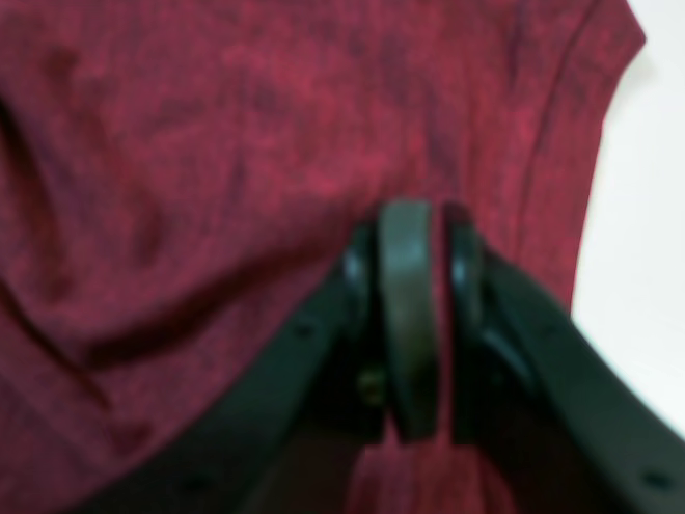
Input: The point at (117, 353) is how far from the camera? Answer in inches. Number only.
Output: 5.1
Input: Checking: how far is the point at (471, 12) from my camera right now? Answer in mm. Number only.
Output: 146
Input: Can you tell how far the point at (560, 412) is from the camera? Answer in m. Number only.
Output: 0.063
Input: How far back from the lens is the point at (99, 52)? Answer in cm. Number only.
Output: 14.7
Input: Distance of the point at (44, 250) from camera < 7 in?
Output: Yes
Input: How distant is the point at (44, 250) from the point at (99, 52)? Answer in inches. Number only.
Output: 1.9
